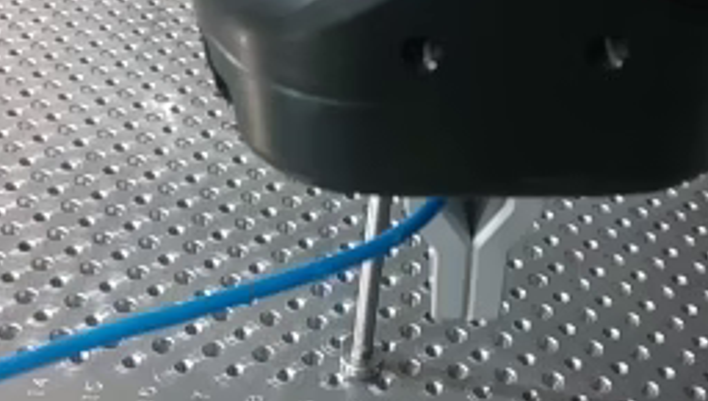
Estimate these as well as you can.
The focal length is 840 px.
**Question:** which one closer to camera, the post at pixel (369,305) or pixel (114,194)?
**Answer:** the post at pixel (369,305)

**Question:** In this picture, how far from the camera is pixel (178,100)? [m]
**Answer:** 0.480 m

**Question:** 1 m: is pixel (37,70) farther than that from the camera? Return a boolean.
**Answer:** false

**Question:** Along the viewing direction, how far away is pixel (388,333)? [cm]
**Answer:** 35.3 cm

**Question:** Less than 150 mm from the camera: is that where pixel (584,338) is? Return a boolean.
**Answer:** false

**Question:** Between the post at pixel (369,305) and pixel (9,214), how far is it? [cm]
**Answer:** 18.4 cm

